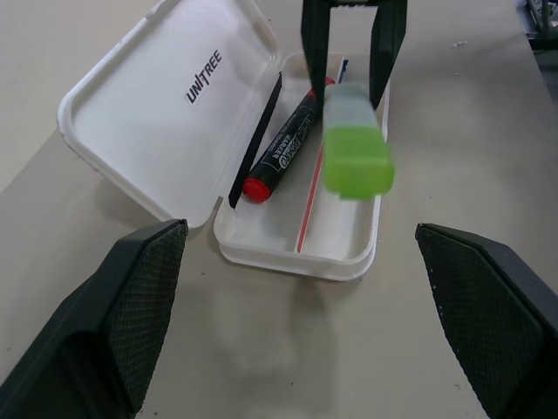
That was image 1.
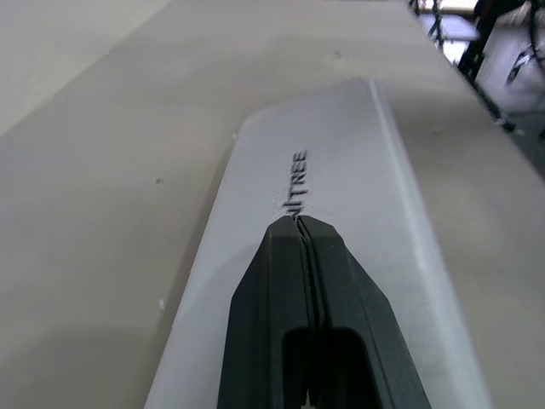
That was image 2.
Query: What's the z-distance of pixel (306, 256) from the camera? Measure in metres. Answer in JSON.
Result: {"value_m": 0.071}
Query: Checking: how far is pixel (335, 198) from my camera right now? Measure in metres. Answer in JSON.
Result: {"value_m": 0.116}
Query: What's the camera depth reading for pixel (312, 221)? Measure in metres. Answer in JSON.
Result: {"value_m": 0.086}
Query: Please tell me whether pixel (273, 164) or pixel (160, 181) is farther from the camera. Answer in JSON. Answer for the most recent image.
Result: {"value": "pixel (160, 181)"}
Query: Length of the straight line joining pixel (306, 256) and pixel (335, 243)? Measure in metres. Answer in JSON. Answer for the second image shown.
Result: {"value_m": 0.007}
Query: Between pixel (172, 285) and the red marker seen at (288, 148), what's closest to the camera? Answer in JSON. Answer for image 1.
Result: {"value": "pixel (172, 285)"}
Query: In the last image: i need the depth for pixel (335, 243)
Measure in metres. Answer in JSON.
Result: {"value_m": 0.074}
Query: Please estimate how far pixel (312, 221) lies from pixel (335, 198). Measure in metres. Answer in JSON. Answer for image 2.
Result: {"value_m": 0.032}
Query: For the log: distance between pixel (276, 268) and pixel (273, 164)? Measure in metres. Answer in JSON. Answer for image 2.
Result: {"value_m": 0.076}
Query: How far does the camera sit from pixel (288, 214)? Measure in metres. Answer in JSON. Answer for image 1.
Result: {"value_m": 0.205}
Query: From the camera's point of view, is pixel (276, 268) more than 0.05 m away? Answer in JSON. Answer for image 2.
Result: {"value": true}
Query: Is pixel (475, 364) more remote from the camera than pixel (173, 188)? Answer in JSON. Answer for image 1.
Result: {"value": false}
